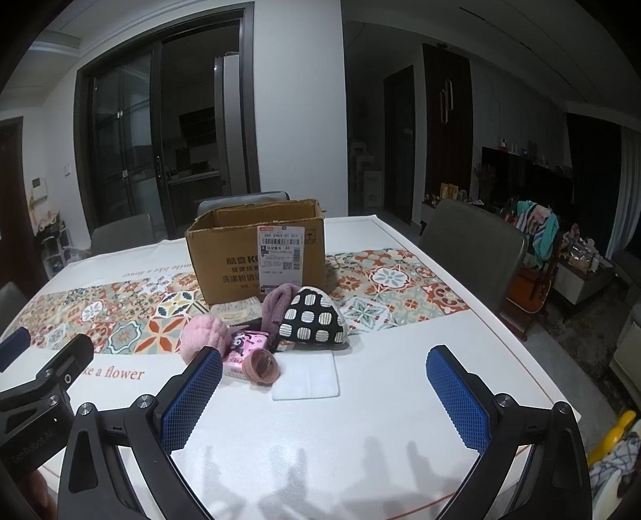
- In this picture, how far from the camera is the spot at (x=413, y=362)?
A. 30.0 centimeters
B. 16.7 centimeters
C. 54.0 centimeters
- A
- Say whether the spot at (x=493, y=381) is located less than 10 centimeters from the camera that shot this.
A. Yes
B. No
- B
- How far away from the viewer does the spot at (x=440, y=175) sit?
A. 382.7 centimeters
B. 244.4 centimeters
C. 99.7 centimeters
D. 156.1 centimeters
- B
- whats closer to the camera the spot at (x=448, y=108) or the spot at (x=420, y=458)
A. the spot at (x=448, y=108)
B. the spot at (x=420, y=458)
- B
